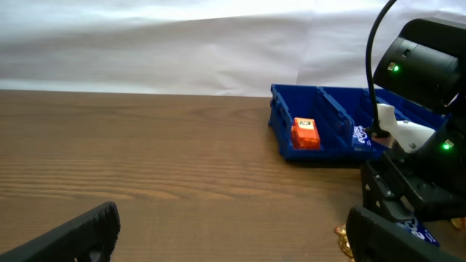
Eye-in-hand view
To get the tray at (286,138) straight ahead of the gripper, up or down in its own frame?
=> Down
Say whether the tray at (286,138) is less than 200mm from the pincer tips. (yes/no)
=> No
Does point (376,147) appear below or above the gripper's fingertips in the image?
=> Above
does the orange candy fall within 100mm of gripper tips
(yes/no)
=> No
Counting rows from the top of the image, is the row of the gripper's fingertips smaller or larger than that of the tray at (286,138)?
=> Larger
